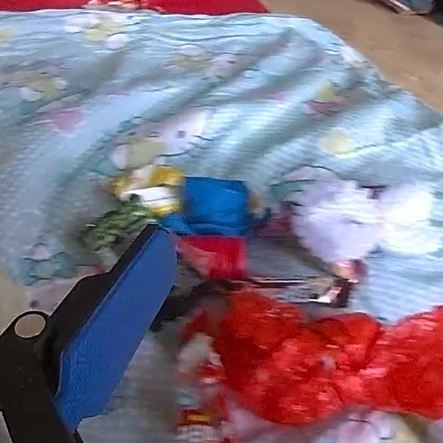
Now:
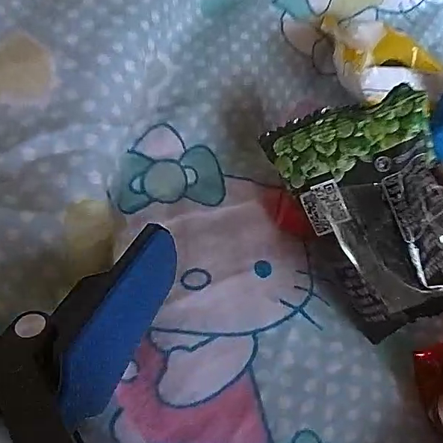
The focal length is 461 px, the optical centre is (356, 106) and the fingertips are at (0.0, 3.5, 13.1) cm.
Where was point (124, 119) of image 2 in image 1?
[15, 237]
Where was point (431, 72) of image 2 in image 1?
[179, 185]
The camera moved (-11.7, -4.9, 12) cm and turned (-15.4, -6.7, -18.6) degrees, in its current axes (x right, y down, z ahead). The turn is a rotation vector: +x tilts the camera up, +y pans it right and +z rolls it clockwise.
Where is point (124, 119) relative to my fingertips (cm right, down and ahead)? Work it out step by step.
Match in image 1: (15, 237)
Lens distortion: too large to triangulate
Depth ≈ 11.5 cm
Right of the camera ≈ -6.4 cm
Down from the camera ≈ 0.4 cm
From the fingertips = (right, down, depth) - fingertips = (-6.4, 0.4, 11.5) - (0.0, 3.5, 13.1) = (-6.4, -3.1, -1.6) cm
Would the fingertips close on that exact spot? no
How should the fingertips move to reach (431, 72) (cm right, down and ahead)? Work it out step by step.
Match in image 1: (179, 185)
Lens distortion: too large to triangulate
Depth ≈ 19.0 cm
Right of the camera = (x - centre x) × depth / focal length = (431 - 356) × 19.0 / 461 = 3.1 cm
Down from the camera = (y - centre y) × depth / focal length = (72 - 106) × 19.0 / 461 = -1.4 cm
From the fingertips = (right, down, depth) - fingertips = (3.1, -1.4, 19.0) - (0.0, 3.5, 13.1) = (3.1, -4.9, 5.9) cm
Would the fingertips close on that exact spot? no
